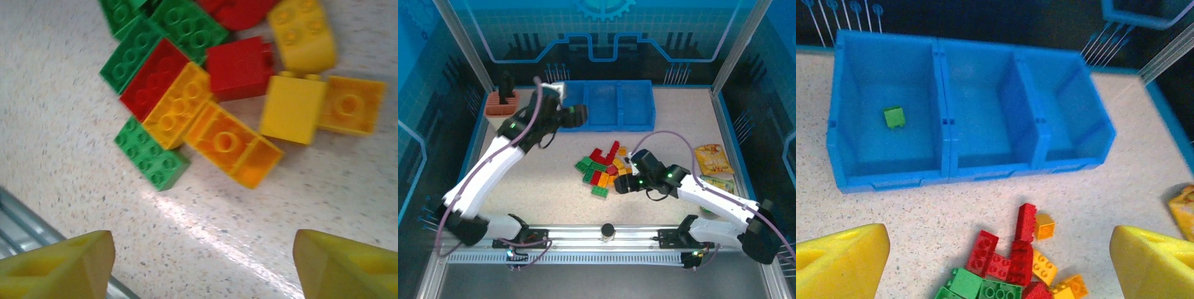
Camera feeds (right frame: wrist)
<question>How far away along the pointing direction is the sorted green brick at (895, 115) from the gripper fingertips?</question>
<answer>Around 13.2 inches forward.</answer>
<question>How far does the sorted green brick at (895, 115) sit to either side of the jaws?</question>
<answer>I'd say 7.2 inches left.</answer>
